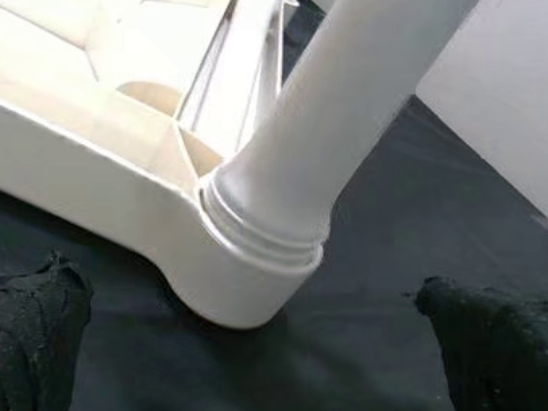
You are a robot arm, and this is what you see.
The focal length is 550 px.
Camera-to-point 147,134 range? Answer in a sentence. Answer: The depth is 206 millimetres.
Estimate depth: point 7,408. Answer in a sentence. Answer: I'd say 64 millimetres.
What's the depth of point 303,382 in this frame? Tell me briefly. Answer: Around 207 millimetres.
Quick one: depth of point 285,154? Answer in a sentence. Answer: The camera is 174 millimetres from point 285,154.
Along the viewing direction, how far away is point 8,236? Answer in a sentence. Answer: Its depth is about 181 millimetres.
